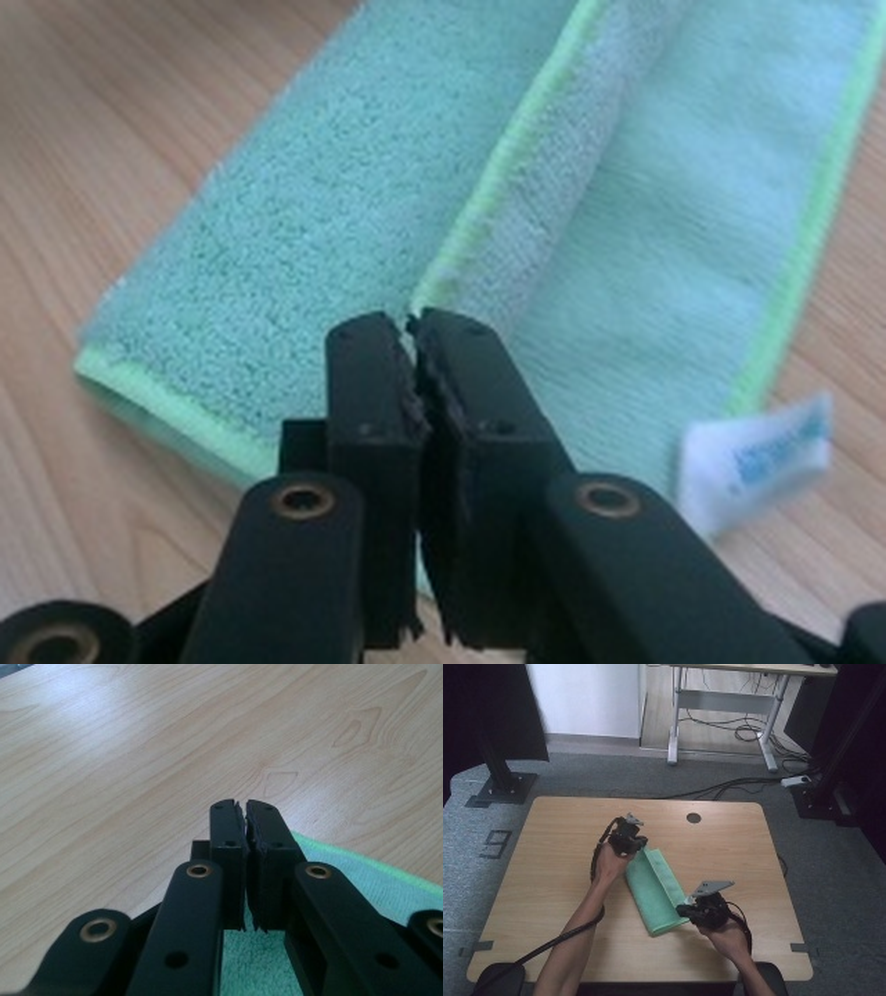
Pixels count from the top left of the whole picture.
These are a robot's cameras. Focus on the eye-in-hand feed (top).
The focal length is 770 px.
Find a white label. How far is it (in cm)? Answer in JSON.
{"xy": [750, 453], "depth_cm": 15.4}
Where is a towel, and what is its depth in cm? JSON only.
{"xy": [576, 189], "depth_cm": 17.3}
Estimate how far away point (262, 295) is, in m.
0.183
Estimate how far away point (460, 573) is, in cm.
7.6
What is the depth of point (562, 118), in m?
0.170
